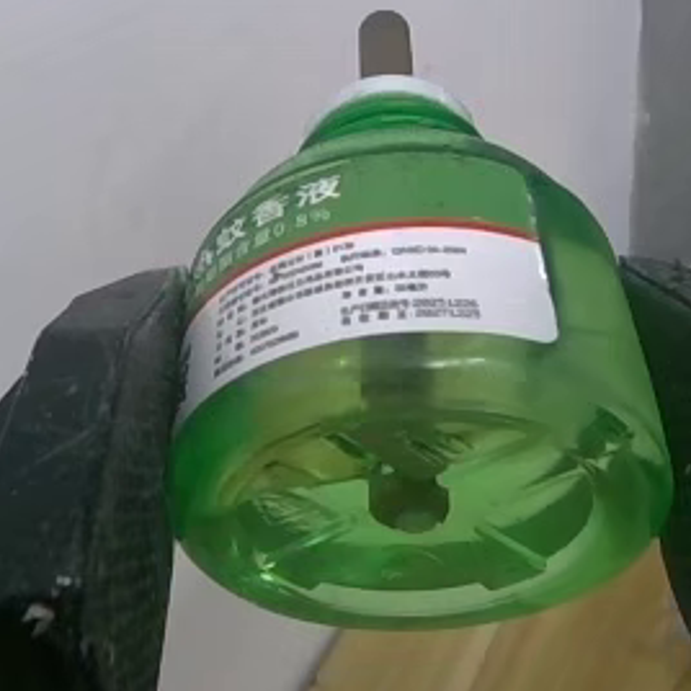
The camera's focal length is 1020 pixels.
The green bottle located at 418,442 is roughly 4.5 cm across.
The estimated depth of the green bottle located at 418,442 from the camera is 7.5 cm.
